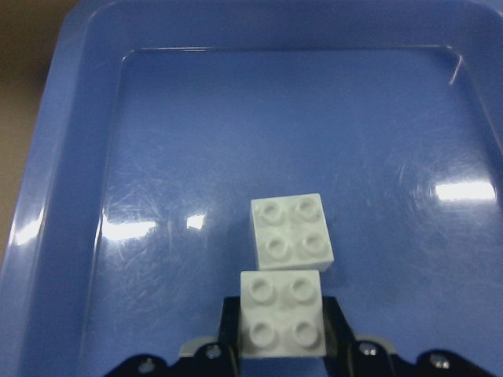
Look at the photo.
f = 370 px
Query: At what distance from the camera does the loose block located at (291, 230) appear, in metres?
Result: 0.160
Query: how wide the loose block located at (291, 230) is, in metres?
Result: 0.032
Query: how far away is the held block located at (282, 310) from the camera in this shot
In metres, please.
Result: 0.142
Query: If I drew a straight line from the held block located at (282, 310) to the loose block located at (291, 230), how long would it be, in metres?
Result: 0.034
